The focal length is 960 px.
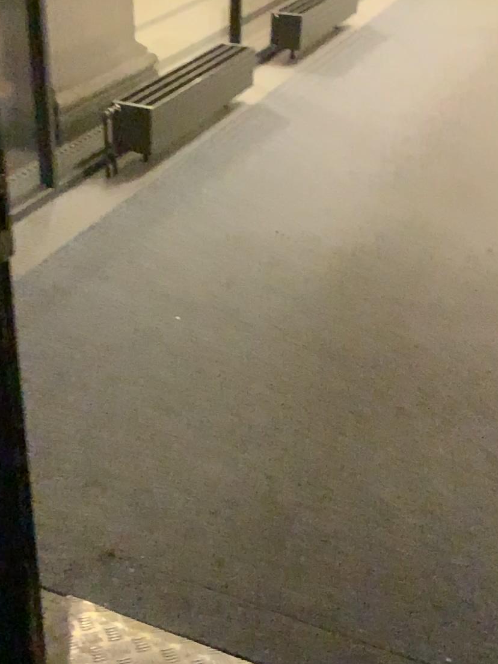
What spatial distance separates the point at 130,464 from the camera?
7.72 feet

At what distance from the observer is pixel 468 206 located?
3755 millimetres

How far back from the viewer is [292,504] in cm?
225

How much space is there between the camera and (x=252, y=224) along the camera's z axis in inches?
141

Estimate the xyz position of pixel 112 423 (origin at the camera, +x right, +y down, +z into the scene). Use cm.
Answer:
(-35, 24, 249)

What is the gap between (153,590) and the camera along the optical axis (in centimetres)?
199

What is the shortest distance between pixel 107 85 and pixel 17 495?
11.3 feet

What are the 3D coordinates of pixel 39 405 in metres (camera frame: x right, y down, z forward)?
(-0.55, 0.19, 2.55)

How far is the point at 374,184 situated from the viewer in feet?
12.9

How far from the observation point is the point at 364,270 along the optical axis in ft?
10.7

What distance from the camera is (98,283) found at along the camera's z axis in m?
3.13

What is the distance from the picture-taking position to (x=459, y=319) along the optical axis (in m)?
2.99

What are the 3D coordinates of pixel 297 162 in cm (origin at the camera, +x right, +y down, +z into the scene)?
(21, -74, 414)

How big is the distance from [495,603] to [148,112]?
278 centimetres

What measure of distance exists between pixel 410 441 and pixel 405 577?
473 millimetres

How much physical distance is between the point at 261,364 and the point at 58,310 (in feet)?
2.24
